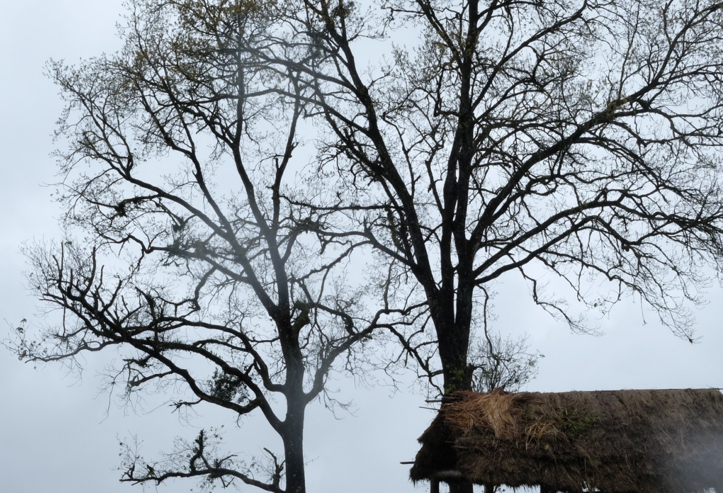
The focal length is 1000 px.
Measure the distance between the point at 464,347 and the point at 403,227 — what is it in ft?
10.0

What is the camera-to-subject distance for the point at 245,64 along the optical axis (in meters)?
22.5

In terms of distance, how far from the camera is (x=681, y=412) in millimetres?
16115

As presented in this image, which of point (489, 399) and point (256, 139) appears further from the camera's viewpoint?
point (256, 139)

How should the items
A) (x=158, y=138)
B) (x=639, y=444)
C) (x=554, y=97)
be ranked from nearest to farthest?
(x=639, y=444) < (x=554, y=97) < (x=158, y=138)

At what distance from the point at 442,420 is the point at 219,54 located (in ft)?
33.6

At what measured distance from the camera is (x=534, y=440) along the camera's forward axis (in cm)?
1507

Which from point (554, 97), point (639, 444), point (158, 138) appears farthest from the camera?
point (158, 138)

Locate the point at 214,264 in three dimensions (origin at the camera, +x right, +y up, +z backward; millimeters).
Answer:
(-3469, -433, -24052)

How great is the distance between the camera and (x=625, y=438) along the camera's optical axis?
1556 centimetres

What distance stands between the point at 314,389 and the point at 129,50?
367 inches

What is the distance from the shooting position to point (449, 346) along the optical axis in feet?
68.6

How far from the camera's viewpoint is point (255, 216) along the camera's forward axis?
80.8 feet

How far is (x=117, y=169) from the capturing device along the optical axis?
24.8 metres

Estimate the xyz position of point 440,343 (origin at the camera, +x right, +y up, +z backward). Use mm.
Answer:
(1665, -2050, -21159)

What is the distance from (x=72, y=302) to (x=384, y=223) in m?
7.29

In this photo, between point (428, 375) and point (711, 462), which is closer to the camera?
point (711, 462)

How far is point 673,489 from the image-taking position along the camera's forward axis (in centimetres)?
1540

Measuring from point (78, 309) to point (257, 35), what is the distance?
7384 mm

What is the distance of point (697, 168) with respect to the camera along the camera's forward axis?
20074 mm

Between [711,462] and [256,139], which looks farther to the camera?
[256,139]

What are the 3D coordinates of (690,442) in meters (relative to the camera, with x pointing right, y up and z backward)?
(5.23, -3.13, -15.73)

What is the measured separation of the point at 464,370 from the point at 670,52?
7.81 metres
